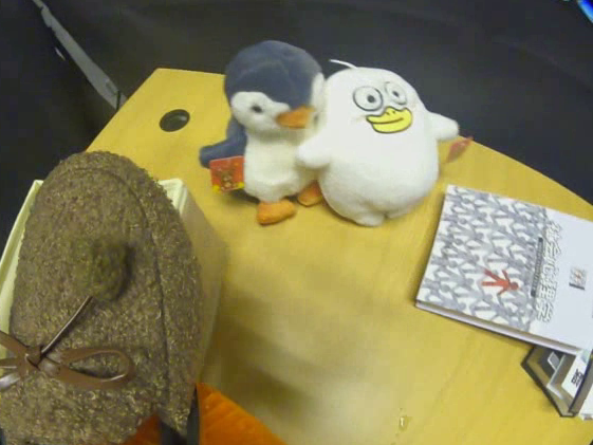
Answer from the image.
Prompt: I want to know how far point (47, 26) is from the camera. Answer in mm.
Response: 574 mm.

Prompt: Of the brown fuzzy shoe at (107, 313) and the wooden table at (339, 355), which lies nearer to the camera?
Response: The brown fuzzy shoe, I think.

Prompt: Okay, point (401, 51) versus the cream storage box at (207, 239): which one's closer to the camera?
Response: The cream storage box at (207, 239).

